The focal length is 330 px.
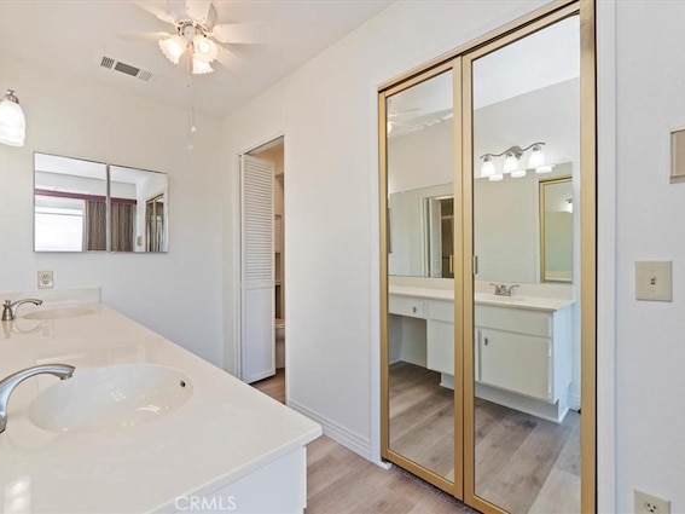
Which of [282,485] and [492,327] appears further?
[492,327]

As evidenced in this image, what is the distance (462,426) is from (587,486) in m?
0.48

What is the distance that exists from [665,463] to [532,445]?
0.56 meters

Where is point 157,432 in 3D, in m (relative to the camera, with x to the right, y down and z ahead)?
(-0.38, 0.36, 0.65)

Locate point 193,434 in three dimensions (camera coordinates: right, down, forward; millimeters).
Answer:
(-302, 359, 645)

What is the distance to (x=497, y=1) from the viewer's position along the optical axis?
1.41 meters

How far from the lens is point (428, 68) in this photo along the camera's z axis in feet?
5.42

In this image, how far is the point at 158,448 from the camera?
60cm

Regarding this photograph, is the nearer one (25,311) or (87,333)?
(87,333)

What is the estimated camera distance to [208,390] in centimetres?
85

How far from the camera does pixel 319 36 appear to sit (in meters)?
1.98

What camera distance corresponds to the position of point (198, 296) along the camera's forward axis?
295 cm

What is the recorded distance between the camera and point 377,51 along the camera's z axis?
1.83 meters

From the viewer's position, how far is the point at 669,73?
1052 millimetres

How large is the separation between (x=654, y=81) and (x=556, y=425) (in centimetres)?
134

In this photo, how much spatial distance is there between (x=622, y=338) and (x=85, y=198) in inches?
124

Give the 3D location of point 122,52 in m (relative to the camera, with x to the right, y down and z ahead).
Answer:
(-1.42, -1.31, 2.02)

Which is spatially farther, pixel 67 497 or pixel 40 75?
pixel 40 75

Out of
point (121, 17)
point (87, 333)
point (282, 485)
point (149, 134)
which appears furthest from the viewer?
point (149, 134)

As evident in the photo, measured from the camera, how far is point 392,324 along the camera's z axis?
6.11 ft

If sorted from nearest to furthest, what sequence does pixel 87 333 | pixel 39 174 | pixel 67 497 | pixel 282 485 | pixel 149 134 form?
pixel 67 497 < pixel 282 485 < pixel 87 333 < pixel 39 174 < pixel 149 134

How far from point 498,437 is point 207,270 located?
8.45 ft

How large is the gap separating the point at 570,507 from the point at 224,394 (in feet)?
4.65
